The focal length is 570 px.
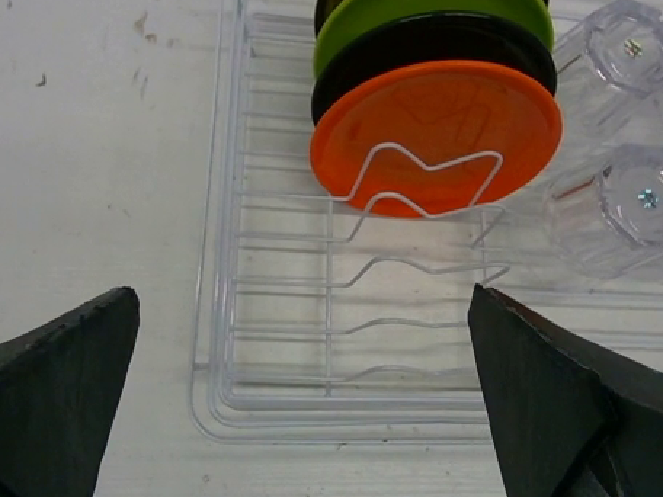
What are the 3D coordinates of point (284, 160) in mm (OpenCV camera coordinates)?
(-34, -64, 411)

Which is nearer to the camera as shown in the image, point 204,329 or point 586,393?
point 586,393

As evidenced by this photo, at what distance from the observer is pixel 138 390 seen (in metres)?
0.363

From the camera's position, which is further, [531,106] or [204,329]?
[204,329]

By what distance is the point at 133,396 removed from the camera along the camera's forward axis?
1.186ft

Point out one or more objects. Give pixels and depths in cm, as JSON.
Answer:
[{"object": "orange plate", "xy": [436, 131], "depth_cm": 32.7}]

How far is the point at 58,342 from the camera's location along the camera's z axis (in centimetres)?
11.1

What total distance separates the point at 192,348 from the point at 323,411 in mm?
96

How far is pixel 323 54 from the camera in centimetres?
33.9

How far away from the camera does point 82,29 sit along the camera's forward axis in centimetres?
40.8

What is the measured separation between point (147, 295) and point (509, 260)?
260 mm

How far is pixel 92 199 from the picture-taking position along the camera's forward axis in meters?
0.384

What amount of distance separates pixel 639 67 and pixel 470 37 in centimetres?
12.9

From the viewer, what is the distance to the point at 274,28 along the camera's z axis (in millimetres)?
433

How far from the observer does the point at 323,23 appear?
352 millimetres

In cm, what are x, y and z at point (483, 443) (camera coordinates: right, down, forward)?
(10.4, 13.4, 39.2)

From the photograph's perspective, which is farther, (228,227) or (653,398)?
(228,227)

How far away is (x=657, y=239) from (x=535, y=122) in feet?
0.318
